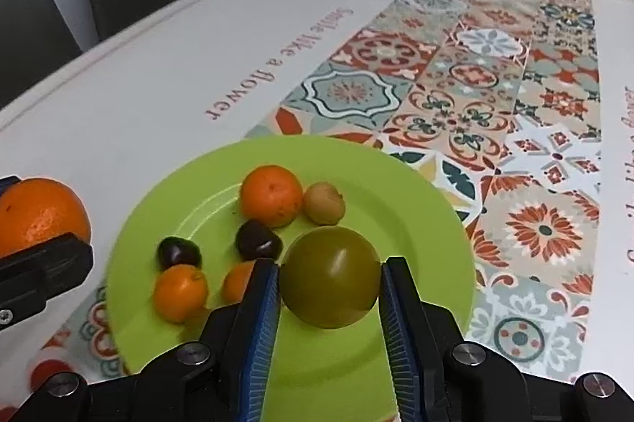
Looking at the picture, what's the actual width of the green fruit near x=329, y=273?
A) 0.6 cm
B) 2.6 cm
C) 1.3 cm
B
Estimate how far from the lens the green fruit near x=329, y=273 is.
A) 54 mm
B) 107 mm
B
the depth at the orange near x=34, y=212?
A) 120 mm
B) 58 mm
A
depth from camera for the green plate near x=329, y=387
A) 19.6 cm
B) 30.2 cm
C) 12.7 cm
A
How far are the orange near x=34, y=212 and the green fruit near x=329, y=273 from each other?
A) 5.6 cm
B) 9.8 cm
B
